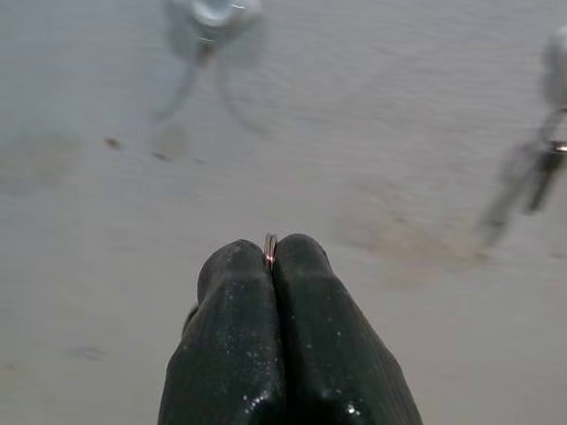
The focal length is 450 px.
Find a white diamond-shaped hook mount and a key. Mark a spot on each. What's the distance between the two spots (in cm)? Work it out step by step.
White diamond-shaped hook mount: at (219, 1), depth: about 28.2 cm
Key: at (552, 163), depth: about 30.0 cm
Gap in the image plane: about 24.7 cm
Depth gap = 30.0 - 28.2 = 1.8 cm
Straight-line distance = sqrt(gap in the image plane^2 + depth gap^2) = sqrt(24.7^2 + 1.8^2) = 24.8 cm
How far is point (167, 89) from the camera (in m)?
0.306
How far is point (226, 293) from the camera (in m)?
0.071
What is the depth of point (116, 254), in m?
0.350
